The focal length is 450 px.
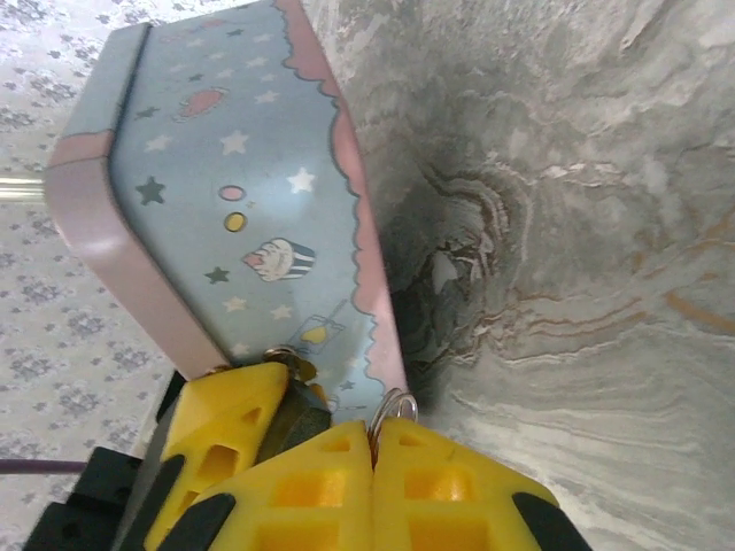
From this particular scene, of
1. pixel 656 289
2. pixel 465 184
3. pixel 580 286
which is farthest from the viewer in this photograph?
pixel 465 184

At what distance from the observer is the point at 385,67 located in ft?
0.827

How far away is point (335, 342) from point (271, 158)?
6.6cm

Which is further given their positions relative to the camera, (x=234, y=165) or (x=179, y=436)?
(x=179, y=436)

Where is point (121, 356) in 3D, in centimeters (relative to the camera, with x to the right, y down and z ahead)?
(-37.5, 12.2, 67.4)

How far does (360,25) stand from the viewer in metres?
0.291

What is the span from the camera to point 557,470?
134 mm

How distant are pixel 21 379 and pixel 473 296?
0.708 m

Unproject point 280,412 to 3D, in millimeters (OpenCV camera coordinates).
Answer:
(-27, 41, 135)

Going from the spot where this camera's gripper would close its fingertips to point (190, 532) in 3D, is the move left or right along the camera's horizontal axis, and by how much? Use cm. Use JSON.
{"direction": "left", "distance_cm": 2.4}

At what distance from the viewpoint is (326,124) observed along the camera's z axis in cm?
10.8

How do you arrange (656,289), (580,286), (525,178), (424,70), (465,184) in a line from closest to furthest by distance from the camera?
1. (656,289)
2. (580,286)
3. (525,178)
4. (465,184)
5. (424,70)

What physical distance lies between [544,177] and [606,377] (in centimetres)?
6.0

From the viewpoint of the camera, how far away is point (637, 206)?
10.5 centimetres

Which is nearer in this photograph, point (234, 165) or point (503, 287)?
point (234, 165)

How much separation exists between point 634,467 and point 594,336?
1.28 inches

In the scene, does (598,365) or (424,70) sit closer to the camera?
(598,365)

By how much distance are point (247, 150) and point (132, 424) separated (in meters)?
0.663

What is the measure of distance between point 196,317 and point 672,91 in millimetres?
132

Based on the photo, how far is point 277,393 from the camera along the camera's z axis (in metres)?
0.135

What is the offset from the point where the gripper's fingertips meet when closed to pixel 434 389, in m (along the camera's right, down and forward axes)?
(0.029, 0.017, 0.115)

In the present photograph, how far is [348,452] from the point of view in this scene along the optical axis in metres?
0.077

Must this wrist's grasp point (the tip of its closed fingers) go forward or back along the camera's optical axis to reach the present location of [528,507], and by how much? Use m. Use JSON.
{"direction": "back", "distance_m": 0.033}

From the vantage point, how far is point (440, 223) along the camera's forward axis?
0.649 ft

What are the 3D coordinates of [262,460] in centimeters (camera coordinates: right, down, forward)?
(-3.1, 5.4, 13.0)

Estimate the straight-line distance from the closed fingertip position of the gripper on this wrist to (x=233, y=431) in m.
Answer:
0.054

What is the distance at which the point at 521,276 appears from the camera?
146 mm
